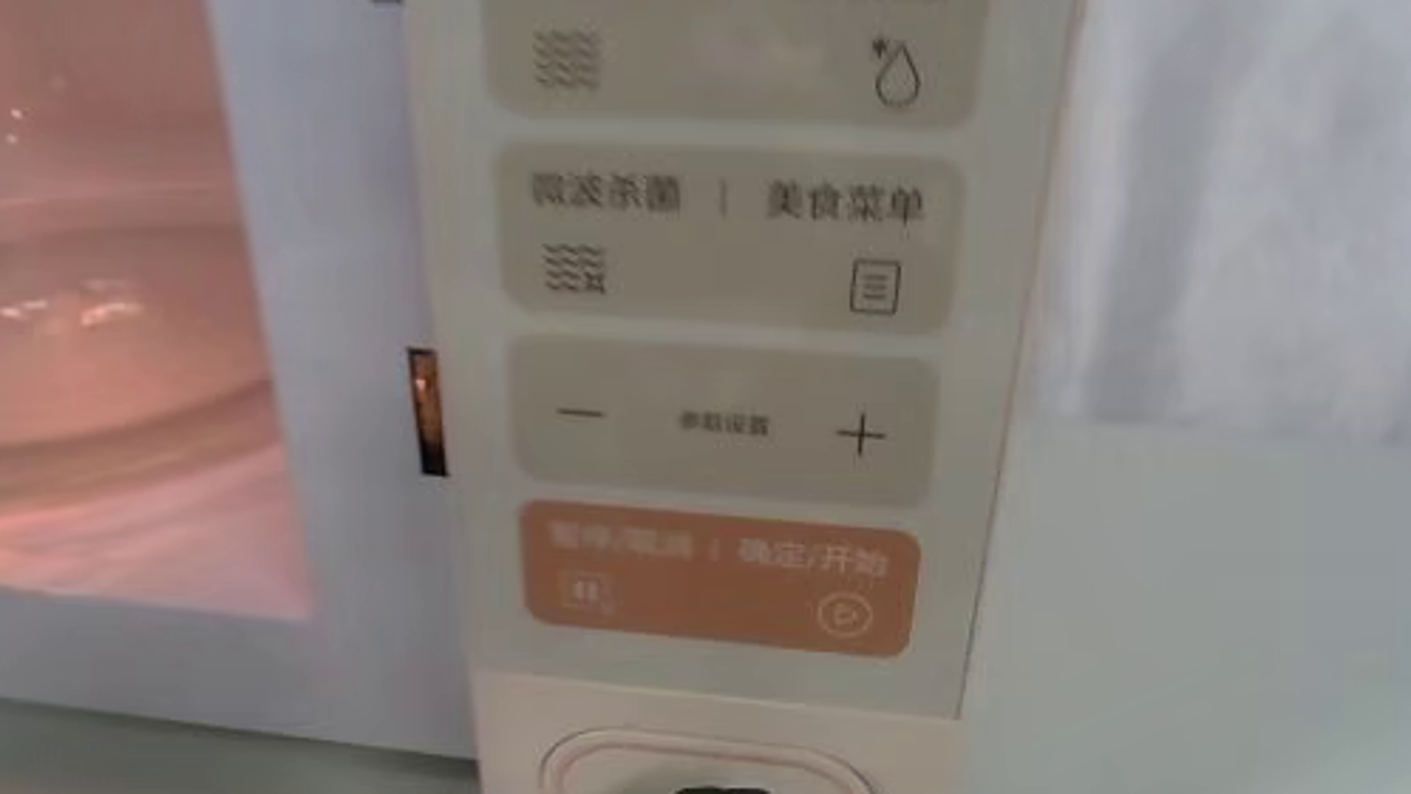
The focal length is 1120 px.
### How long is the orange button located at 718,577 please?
2.3 inches

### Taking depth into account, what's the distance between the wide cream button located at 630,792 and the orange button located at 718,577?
1.9 inches

